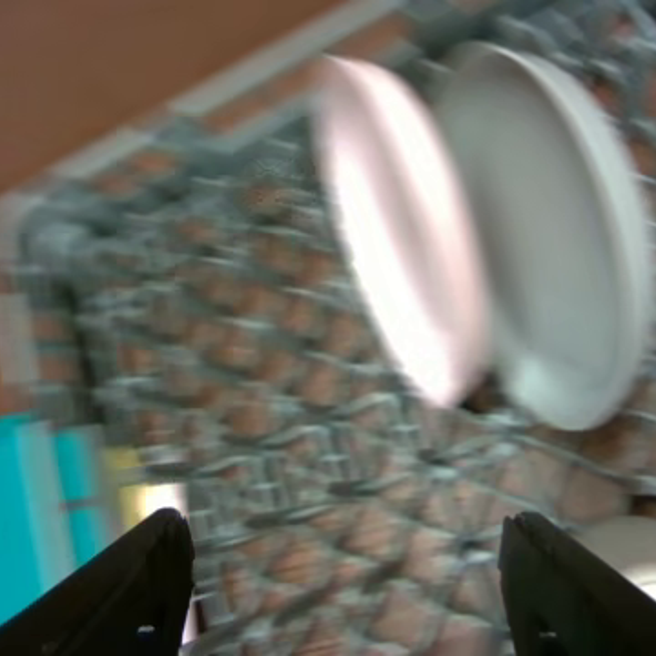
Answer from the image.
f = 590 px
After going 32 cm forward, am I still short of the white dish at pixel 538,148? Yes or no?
no
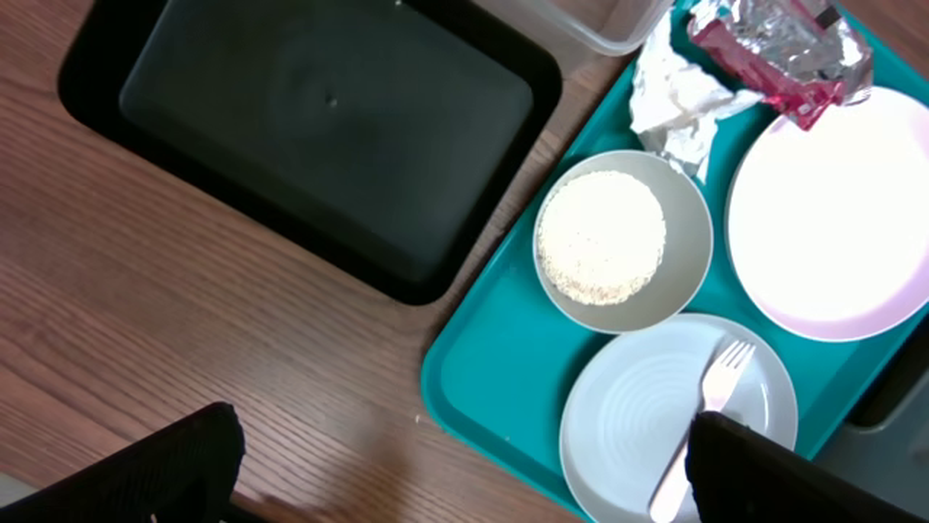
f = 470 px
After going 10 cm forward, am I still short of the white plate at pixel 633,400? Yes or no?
yes
